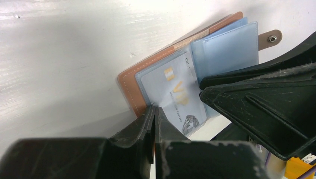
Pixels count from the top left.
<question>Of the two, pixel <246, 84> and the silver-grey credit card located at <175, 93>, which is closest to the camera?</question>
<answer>That would be pixel <246, 84>.</answer>
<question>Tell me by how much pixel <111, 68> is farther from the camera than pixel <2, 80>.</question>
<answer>Looks like 3.4 cm.</answer>
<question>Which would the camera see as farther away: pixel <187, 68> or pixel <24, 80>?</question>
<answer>Pixel <187, 68> is the farther one.</answer>
